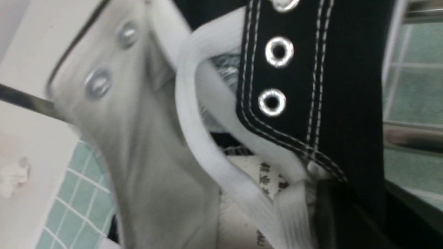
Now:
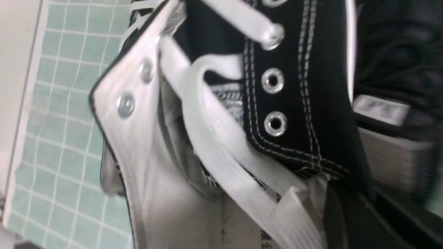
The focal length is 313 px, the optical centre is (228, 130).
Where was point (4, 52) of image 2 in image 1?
[24, 199]
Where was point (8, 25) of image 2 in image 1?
[35, 171]
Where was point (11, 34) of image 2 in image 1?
[34, 182]
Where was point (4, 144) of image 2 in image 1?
out of view
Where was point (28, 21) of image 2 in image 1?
[50, 173]
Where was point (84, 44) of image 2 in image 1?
[82, 224]
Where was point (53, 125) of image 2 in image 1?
out of view
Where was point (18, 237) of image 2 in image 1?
out of view
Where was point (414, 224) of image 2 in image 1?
on the gripper
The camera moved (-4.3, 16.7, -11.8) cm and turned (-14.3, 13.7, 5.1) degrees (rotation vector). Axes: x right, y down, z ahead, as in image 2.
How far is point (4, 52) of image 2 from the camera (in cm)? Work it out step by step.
Match in image 1: (24, 199)
Lens distortion: small
Corrected for the turn = (24, 199) rotated by (14.3, -13.7, -5.1) degrees = (-89, 150)
Shift in y = 150 - 52 = 98 px
Pixels from centre = 150 - 130 = 20 px
Depth = (focal length * move down - pixels from centre * move ahead) / shift = (313 * 16.7 - 20 * (-11.8)) / 98 = (5227.1 - (-236)) / 98 = 5463.1 / 98 = 55.7 cm
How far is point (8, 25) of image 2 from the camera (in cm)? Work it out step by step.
Match in image 1: (35, 171)
Lens distortion: small
Corrected for the turn = (35, 171) rotated by (14.3, -13.7, -5.1) degrees = (-84, 117)
Shift in x = -84 - 8 = -92 px
Pixels from centre = -84 - 228 = -312 px
Depth = (focal length * move right - pixels from centre * move ahead) / shift = (313 * (-4.3) - (-312) * (-11.8)) / (-92) = (-1345.9 - 3681.6) / (-92) = -5027.5 / (-92) = 54.6 cm
